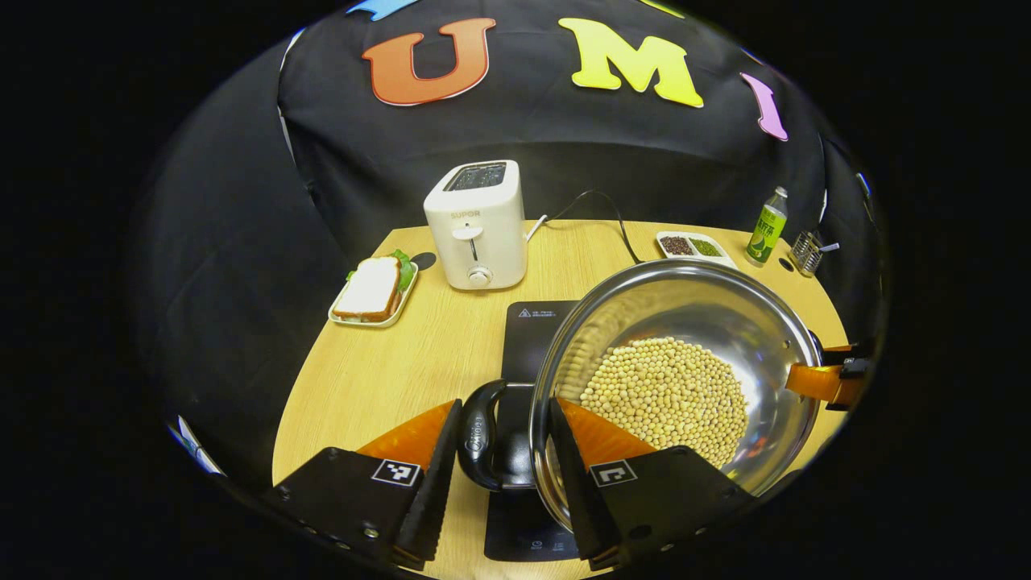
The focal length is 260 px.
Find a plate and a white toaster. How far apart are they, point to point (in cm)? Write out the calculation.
Plate: pixel (349, 323), depth ~ 32.1 cm
White toaster: pixel (474, 202), depth ~ 26.8 cm
Difference in the image plane ~ 25.7 cm
Depth difference = 32.1 - 26.8 = 5.3 cm
Total distance = sqrt(difference in the image plane**2 + depth difference**2) = sqrt(25.7**2 + 5.3**2) = 26.2 cm
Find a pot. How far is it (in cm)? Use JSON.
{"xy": [681, 299], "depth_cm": 18.7}
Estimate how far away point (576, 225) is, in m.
0.507
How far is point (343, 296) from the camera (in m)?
0.334
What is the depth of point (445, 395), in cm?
25.5
